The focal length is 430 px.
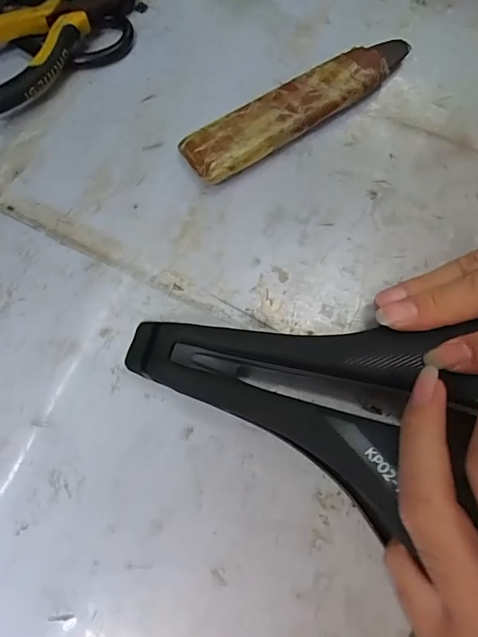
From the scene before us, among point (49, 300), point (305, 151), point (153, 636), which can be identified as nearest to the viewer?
point (153, 636)

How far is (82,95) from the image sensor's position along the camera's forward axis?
11.56 inches

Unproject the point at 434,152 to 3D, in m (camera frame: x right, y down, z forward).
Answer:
(0.134, -0.115, 0.291)

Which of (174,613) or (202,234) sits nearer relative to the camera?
(174,613)

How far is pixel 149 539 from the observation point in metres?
0.22

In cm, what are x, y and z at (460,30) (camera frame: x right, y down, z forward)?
(17.8, -23.1, 33.0)

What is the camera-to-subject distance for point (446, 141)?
0.29 m

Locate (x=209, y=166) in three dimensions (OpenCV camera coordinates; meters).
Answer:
(-0.019, -0.096, 0.263)

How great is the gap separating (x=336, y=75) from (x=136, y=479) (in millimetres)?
283

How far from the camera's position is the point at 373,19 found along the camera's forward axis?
0.33m

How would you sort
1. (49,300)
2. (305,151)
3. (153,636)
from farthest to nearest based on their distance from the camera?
(305,151) > (49,300) > (153,636)

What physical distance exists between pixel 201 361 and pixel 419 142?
21.5 cm

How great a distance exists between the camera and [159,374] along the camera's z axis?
225 millimetres

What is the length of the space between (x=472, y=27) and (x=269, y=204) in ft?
0.78

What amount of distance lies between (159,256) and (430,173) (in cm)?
19.0

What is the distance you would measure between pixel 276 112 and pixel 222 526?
0.803 feet

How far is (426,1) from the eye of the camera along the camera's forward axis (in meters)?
0.34

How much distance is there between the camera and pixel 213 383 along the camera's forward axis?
21.9 cm

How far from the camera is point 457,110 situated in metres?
0.30

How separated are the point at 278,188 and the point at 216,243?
57 millimetres

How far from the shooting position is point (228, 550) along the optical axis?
0.726 feet

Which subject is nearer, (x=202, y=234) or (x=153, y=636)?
(x=153, y=636)

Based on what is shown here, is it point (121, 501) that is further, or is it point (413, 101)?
point (413, 101)
